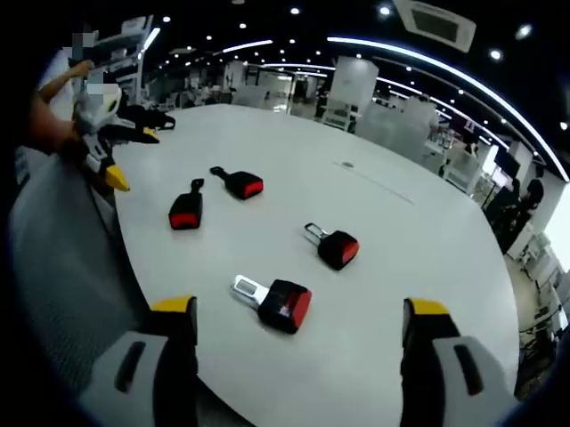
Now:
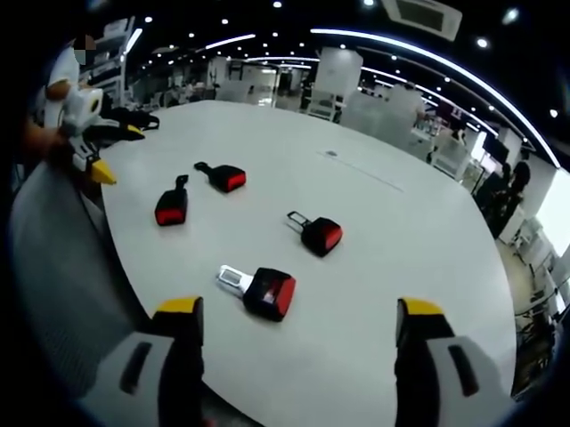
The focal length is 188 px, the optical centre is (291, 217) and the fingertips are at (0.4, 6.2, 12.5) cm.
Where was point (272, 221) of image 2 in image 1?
[289, 232]
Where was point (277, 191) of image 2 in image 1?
[293, 201]
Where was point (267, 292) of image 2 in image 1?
[283, 305]
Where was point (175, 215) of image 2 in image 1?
[189, 219]
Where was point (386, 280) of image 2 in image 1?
[398, 294]
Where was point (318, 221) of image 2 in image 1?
[335, 235]
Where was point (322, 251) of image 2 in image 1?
[339, 265]
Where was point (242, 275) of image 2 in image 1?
[258, 286]
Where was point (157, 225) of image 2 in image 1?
[170, 228]
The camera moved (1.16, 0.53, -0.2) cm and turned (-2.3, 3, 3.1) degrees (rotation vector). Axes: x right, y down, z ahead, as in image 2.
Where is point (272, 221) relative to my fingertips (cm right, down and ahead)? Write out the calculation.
Match in image 1: (289, 232)
Lens distortion: small
With the camera's turn undone = (289, 232) rotated by (2.3, -3, -3.1) degrees = (280, 225)
Parallax in x = 280 − 272 = 8 px, too small to triangulate
Depth ≈ 29.4 cm
Right of the camera = (x − centre x) × depth ÷ focal length = (272 − 291) × 29.4 ÷ 188 = -3.0 cm
Down from the camera = (y − centre y) × depth ÷ focal length = (221 − 217) × 29.4 ÷ 188 = 0.6 cm
Offset = (right, down, depth) − fingertips = (-3.0, 0.6, 29.4) − (0.4, 6.2, 12.5) = (-3.4, -5.6, 16.9) cm
Is that point where the fingertips would close? no
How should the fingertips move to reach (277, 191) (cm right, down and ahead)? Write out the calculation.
Match in image 1: (293, 201)
Lens distortion: small
With the camera's turn undone = (293, 201) rotated by (2.3, -3, -3.1) degrees = (282, 194)
Parallax in x = 282 − 277 = 5 px, too small to triangulate
Depth ≈ 36.0 cm
Right of the camera = (x − centre x) × depth ÷ focal length = (277 − 291) × 36.0 ÷ 188 = -2.7 cm
Down from the camera = (y − centre y) × depth ÷ focal length = (191 − 217) × 36.0 ÷ 188 = -5.0 cm
Offset = (right, down, depth) − fingertips = (-2.7, -5.0, 36.0) − (0.4, 6.2, 12.5) = (-3.1, -11.2, 23.5) cm
Is that point where the fingertips would close? no
